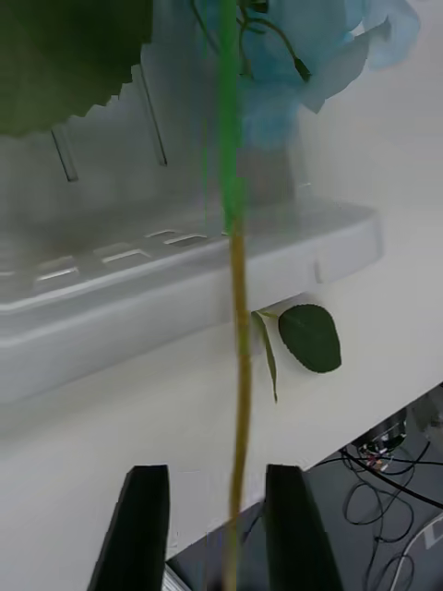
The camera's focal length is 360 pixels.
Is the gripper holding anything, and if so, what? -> Apparently a long stem, between its fingers
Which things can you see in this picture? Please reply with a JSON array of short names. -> ["blue flower", "green leaves", "long stem", "white plastic tray or rack", "white surface", "black cables", "black gripper fingers"]
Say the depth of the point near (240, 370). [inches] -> 9.7
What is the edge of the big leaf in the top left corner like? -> Jagged, with small teeth
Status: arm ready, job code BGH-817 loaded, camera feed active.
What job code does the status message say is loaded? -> The loaded job code is BGH-817.
